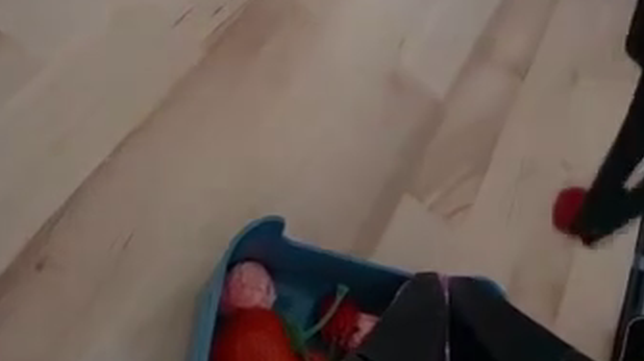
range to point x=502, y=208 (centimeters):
41.5
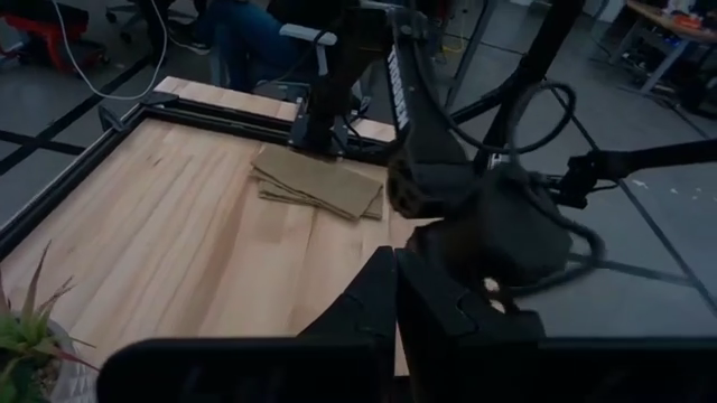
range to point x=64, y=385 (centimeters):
29.2
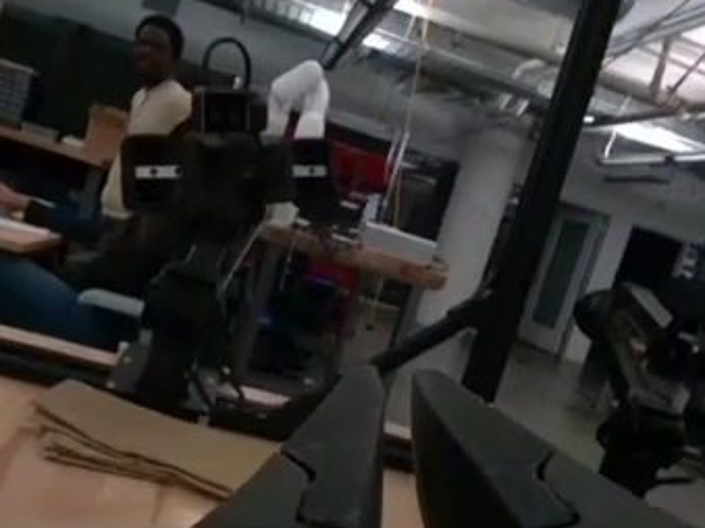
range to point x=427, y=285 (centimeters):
274.8
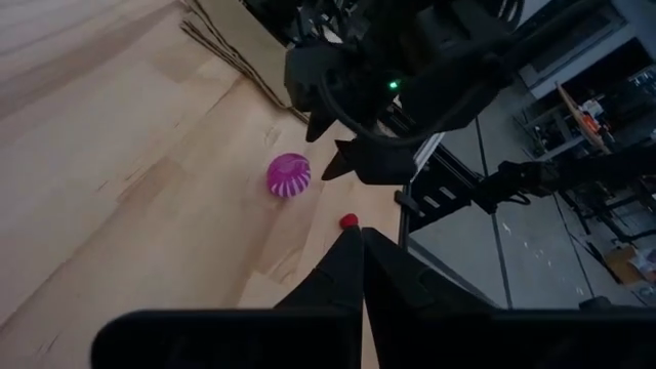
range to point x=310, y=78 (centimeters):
27.1
